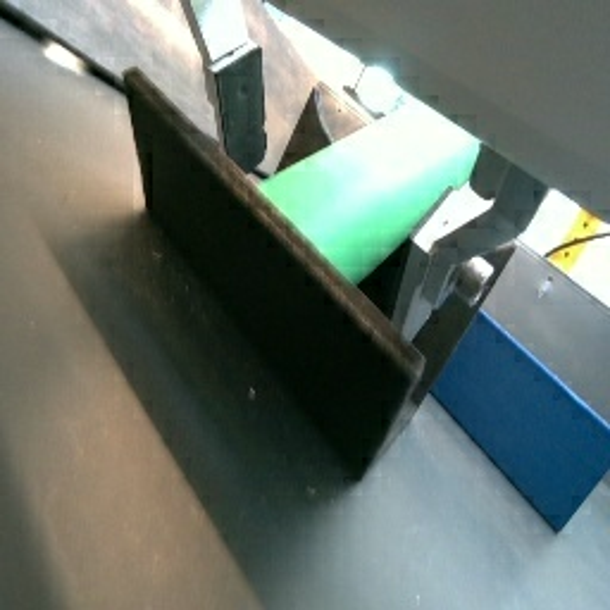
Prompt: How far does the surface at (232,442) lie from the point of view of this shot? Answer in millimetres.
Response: 90 mm

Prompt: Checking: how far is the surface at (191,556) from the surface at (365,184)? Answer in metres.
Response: 0.108 m

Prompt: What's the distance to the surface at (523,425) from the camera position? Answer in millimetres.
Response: 210 mm

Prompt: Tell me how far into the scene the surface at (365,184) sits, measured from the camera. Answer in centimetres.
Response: 13.8 cm

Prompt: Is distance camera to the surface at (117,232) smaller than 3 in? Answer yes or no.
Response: No

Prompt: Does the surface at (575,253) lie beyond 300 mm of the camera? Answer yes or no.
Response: Yes

